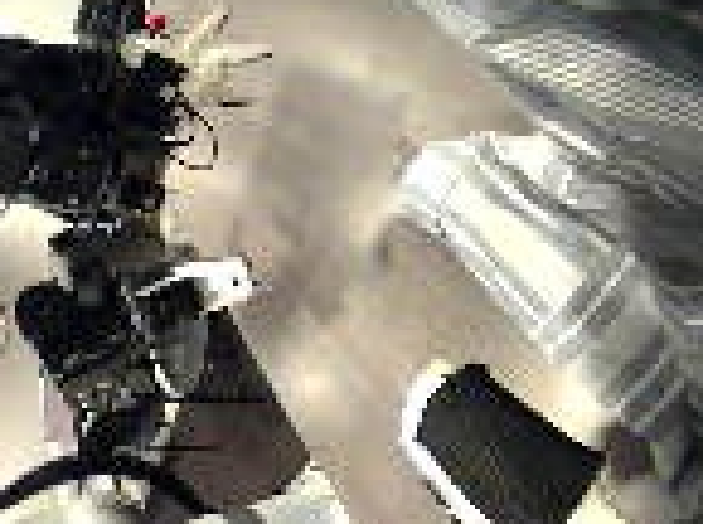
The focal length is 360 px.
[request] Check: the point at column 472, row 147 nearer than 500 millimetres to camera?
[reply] yes
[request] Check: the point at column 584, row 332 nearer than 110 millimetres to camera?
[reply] no
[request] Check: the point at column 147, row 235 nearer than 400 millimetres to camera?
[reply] yes
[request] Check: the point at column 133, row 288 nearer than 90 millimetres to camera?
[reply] no
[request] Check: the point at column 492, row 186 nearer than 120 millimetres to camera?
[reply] no
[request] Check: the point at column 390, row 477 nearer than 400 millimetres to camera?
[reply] yes
